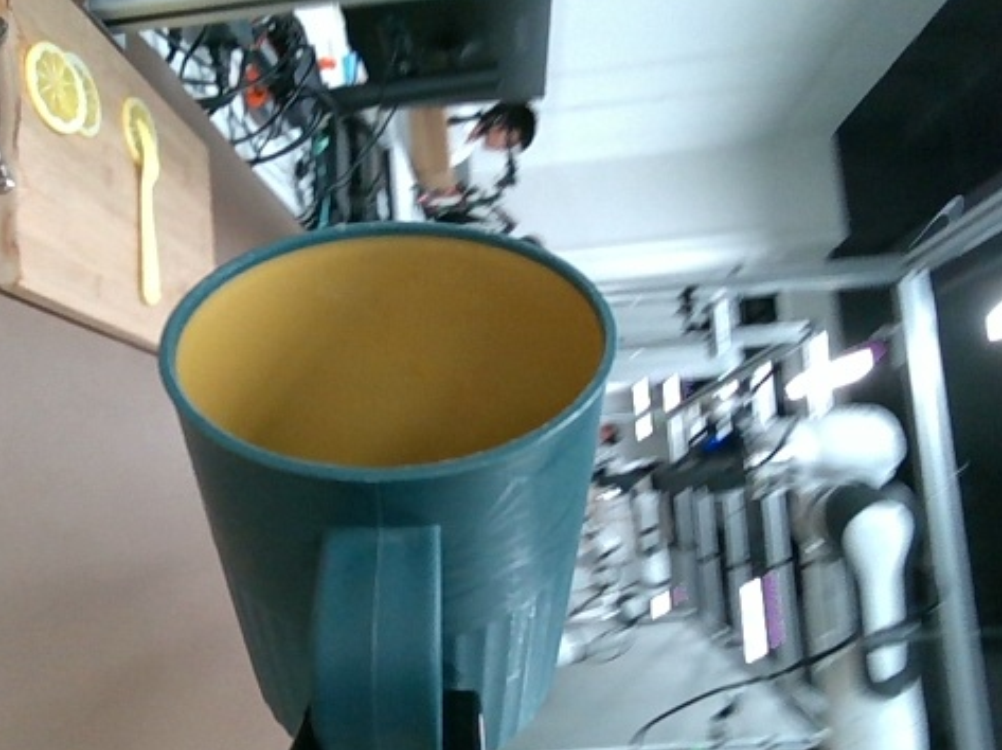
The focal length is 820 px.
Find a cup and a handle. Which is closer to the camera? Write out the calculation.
Cup: at (384, 386), depth ≈ 17.9 cm
Handle: at (376, 666), depth ≈ 10.4 cm
Depths: 10.4 < 17.9
Answer: handle
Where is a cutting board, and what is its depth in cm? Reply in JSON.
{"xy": [68, 236], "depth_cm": 57.8}
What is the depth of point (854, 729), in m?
0.992
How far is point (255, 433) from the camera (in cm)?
16.1
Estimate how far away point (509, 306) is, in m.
0.167
